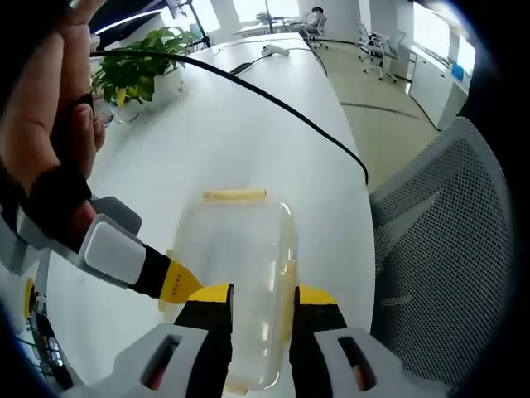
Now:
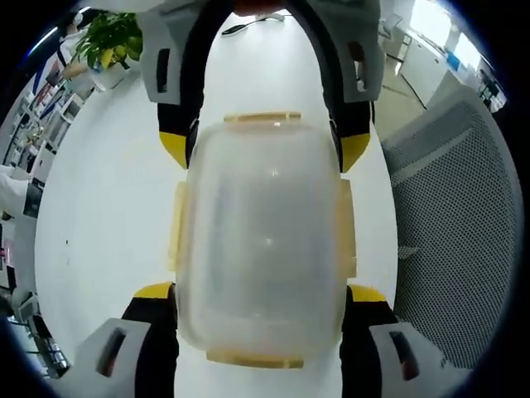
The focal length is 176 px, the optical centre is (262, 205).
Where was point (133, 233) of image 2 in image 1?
hidden
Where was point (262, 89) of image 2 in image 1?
[256, 144]
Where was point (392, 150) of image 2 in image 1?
[383, 201]
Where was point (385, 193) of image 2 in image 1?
[366, 250]
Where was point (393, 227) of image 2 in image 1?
[372, 284]
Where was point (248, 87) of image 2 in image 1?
[243, 141]
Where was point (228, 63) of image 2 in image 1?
[230, 111]
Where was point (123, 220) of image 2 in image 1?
hidden
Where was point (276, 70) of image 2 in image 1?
[272, 120]
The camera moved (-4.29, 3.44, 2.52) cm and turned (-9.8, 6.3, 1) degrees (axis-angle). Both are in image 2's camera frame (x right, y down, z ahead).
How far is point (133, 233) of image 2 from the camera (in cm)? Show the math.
In image 1: hidden, so can't triangulate
Depth: about 18.6 cm
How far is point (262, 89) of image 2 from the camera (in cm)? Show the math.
In image 1: (256, 144)
Lens distortion: too large to triangulate
Depth: about 23.8 cm
